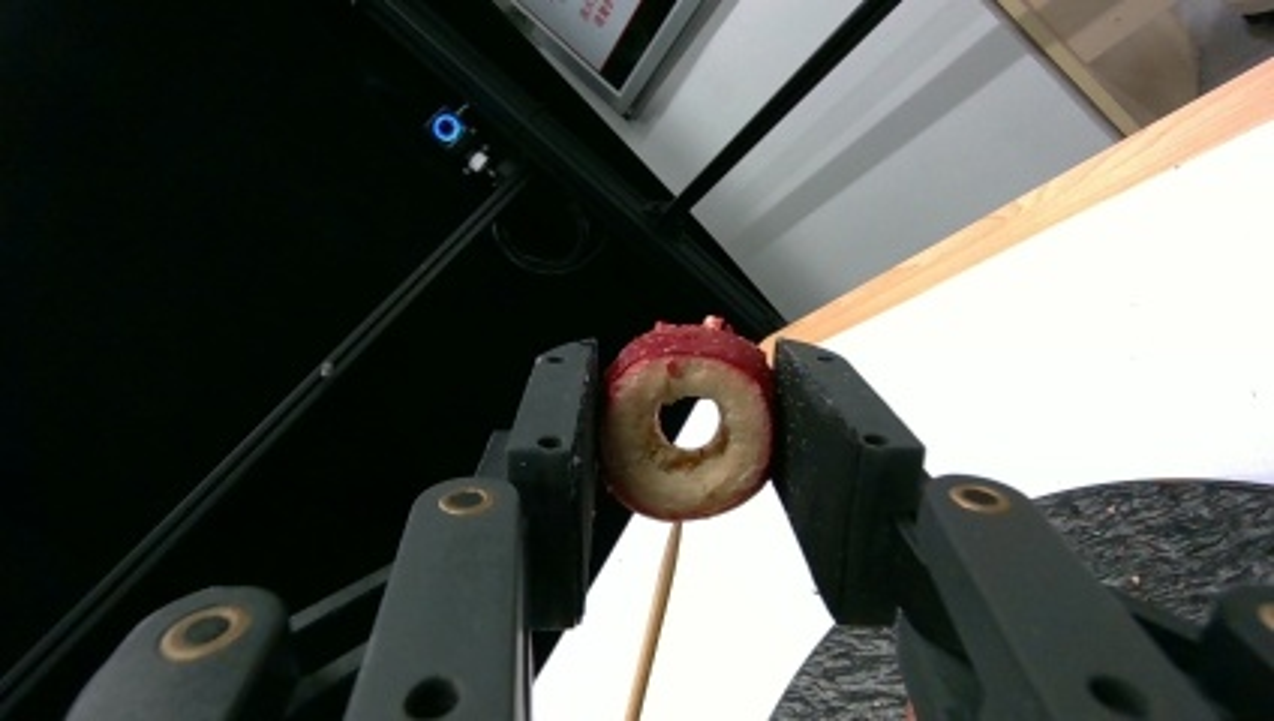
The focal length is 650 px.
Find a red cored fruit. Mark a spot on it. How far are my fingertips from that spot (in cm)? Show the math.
Where the fingertips would meet: pixel (687, 397), depth: about 11.2 cm
Red cored fruit: pixel (686, 362), depth: about 9.4 cm
Ahead = object depth - fingertip depth = 9.4 - 11.2 = -1.8 cm
Right of the fingertips: about -0.1 cm
Down from the fingertips: about -0.6 cm
Distance = sqrt(ahead^2 + right^2 + down^2) = sqrt((-1.8)^2 + (-0.1)^2 + (-0.6)^2) = 1.9 cm
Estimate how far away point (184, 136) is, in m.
1.127
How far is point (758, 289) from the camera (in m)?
1.616
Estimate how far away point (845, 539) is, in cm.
7.6
